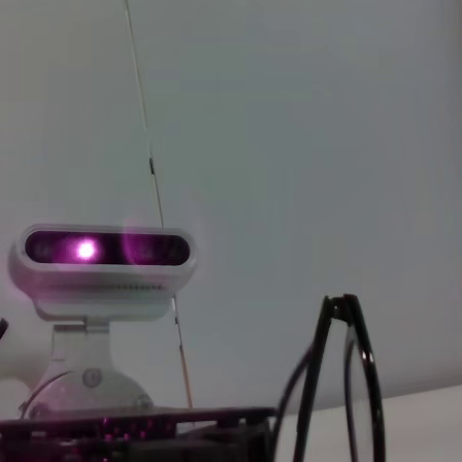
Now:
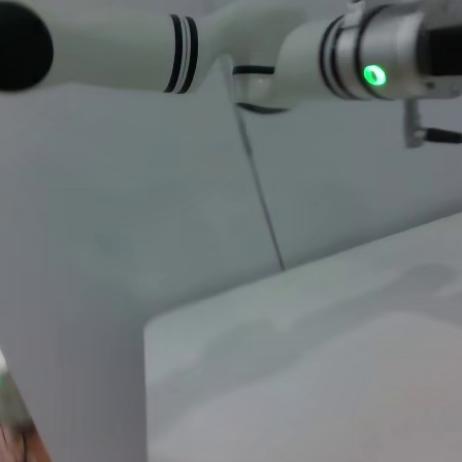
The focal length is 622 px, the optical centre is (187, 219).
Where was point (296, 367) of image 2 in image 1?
out of view
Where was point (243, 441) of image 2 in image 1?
out of view
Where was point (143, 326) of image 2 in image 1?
out of view
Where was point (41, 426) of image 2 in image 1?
out of view
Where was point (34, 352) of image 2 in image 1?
out of view
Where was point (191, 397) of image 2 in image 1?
out of view
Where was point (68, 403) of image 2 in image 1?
out of view
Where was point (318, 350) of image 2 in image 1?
out of view
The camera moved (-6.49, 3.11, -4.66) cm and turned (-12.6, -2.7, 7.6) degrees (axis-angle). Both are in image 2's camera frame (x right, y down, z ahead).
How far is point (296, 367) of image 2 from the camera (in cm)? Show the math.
Same point in image 1: out of view, so can't triangulate
Estimated depth: about 62.4 cm
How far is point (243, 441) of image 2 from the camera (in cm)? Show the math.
Same point in image 1: out of view, so can't triangulate
Estimated depth: about 54.1 cm
